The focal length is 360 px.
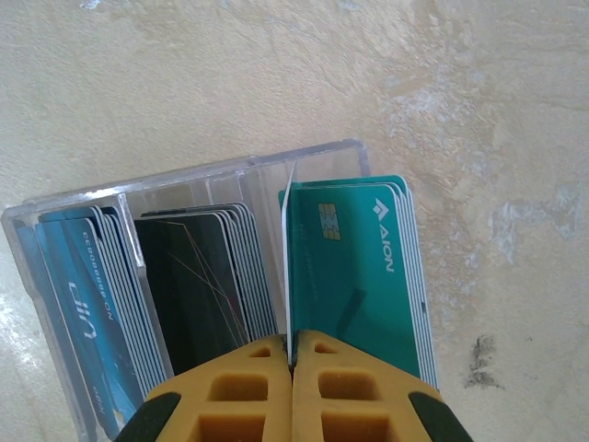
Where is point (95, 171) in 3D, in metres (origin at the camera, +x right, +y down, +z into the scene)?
(-0.078, -0.019, 0.143)

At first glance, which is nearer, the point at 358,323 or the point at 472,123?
the point at 358,323

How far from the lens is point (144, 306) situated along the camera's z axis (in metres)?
0.103

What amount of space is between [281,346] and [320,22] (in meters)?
0.134

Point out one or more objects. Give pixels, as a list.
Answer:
- thin card (288, 258)
- clear sorting box (212, 172)

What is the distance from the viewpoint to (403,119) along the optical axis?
6.56 inches

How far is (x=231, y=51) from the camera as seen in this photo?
148 millimetres

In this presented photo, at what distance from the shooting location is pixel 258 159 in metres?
0.156

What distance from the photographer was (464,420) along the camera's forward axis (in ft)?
0.643

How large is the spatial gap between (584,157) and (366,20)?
0.137 m

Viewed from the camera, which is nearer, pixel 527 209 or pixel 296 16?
pixel 296 16

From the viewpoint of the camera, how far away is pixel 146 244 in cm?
11.3

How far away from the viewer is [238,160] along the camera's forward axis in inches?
6.06

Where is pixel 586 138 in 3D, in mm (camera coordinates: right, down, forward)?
(154, -42, 189)

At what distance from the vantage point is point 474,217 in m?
0.181

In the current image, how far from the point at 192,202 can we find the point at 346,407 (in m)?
0.111

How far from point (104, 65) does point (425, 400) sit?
0.501ft
